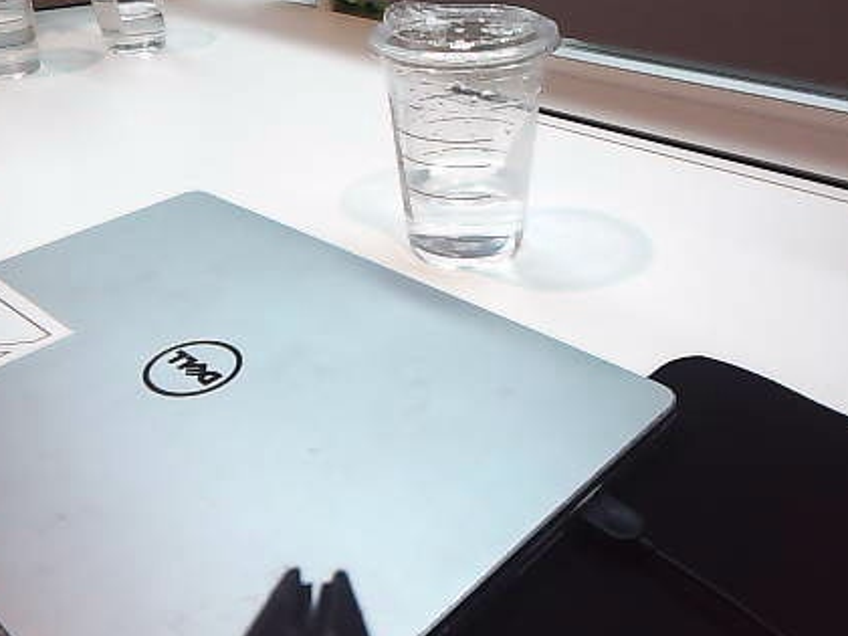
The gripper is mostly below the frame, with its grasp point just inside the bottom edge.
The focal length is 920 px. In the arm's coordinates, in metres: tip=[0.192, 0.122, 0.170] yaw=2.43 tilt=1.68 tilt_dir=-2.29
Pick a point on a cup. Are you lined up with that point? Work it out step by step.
Cup: at (461, 136)
Spot straight below the gripper: below the picture
Offset right in the picture ~ 0.030 m
Offset up in the picture ~ 0.361 m
Picture right, in the arm's axes = (cos(yaw), sin(yaw)) = (cos(2.43), sin(2.43)) = (-0.757, 0.653)
Picture up, in the arm's axes = (-sin(yaw), cos(yaw)) = (-0.653, -0.757)
Move = offset right * picture right + offset up * picture up = 0.030 * (-0.757, 0.653) + 0.361 * (-0.653, -0.757) = (-0.258, -0.254) m
Target = tip + move = (0.192, 0.122) + (-0.258, -0.254) = (-0.066, -0.132) m
Length of the move = sqrt((-0.258)**2 + (-0.254)**2) = 0.362 m
Lined up (within 0.02 m)? 0.362 >= 0.02, so no
